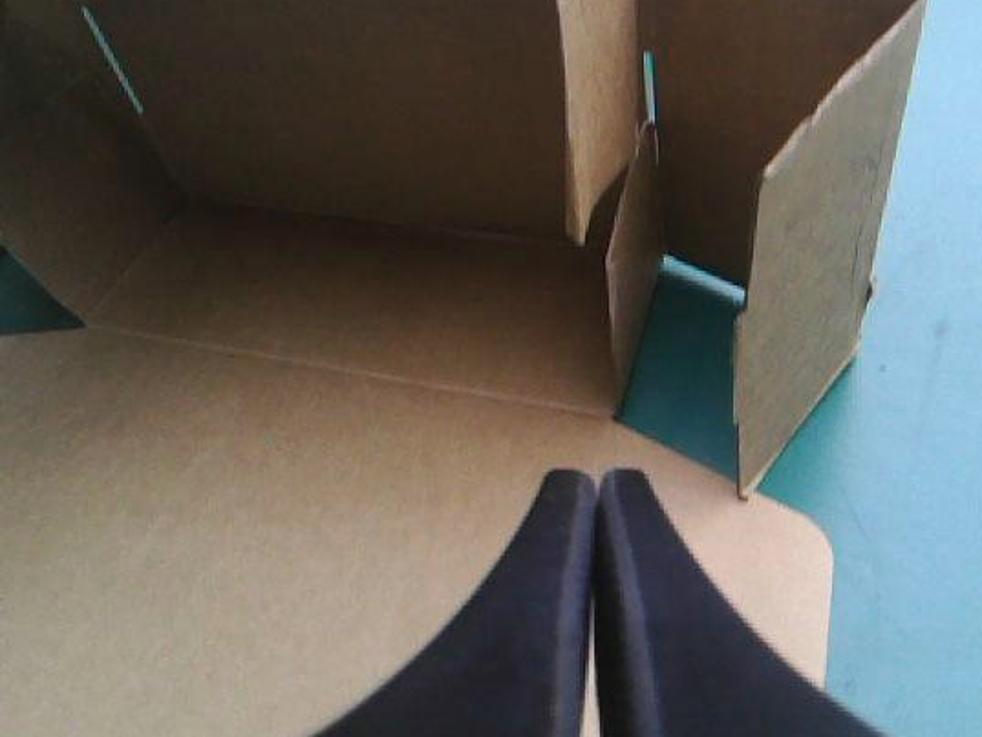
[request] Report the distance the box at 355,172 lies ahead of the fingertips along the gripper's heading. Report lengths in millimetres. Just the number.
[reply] 343
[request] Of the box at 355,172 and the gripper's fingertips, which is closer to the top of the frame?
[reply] the box at 355,172
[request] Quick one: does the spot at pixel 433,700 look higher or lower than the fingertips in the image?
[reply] lower
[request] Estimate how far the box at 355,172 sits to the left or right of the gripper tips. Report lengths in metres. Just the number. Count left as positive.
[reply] +0.12
